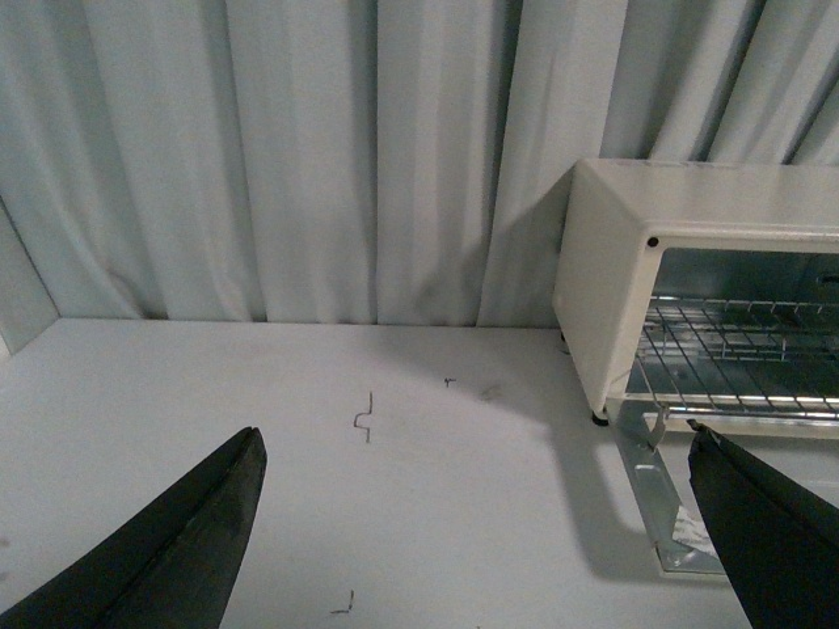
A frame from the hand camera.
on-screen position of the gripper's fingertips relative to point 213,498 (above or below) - above
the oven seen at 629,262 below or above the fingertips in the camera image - above
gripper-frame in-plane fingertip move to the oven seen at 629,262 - right: 14.8 cm; down: 8.6 cm
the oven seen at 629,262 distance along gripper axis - 28.0 cm
